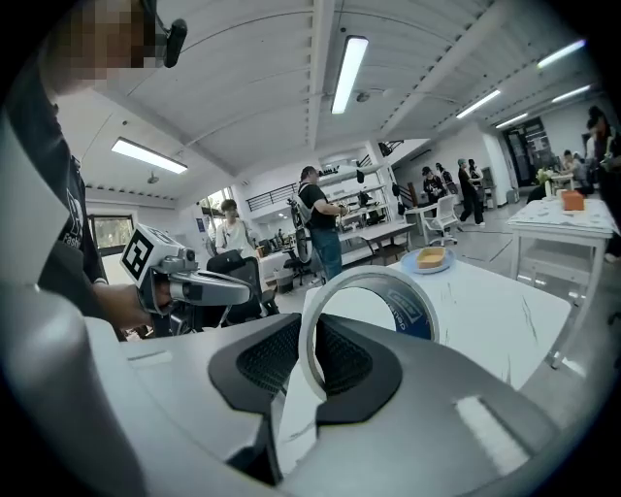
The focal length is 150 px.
Which of the point at (243, 269) or the point at (269, 203) is the shorter distance from the camera? Answer: The point at (243, 269) sits closer.
What is the distance between the camera and the point at (236, 194)? Measure in m. Answer: I'd say 4.64 metres.
Would you say the point at (175, 247) lies more than 0.1 metres from where the camera is? Answer: Yes.
Can you see whether the point at (246, 161) or the point at (204, 258) is farther from the camera? Answer: The point at (204, 258) is farther.
How far is the point at (251, 154) from me, looking through this camera? Measure in m. Answer: 2.71 metres, roughly.
Straight-line distance, the point at (246, 161) to the point at (175, 247)? Measure in m. Answer: Somewhere around 3.50 metres.
